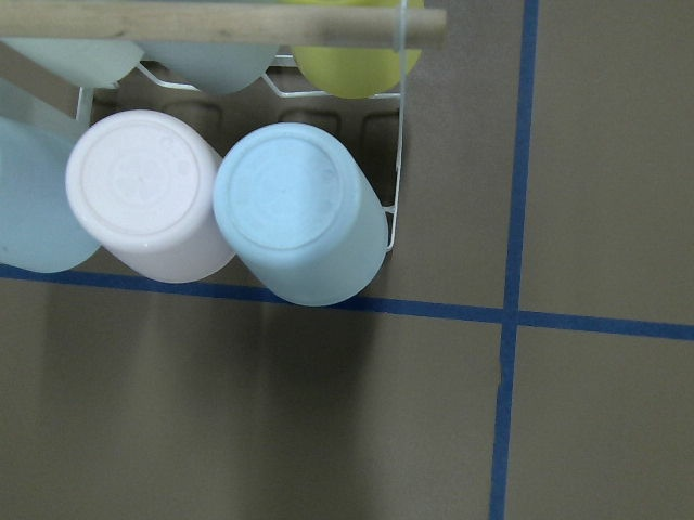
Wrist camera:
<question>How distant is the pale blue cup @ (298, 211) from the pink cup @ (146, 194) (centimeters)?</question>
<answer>I'd say 6.0 centimeters.</answer>
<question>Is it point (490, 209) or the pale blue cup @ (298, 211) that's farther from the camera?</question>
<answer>That's point (490, 209).</answer>
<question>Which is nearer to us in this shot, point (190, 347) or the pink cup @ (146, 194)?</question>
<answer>Closer: the pink cup @ (146, 194)</answer>
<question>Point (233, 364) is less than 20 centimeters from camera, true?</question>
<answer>No.</answer>
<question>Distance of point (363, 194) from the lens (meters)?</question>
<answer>0.192 meters, roughly.</answer>
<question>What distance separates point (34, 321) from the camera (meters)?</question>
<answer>I'd estimate 0.356 meters.</answer>
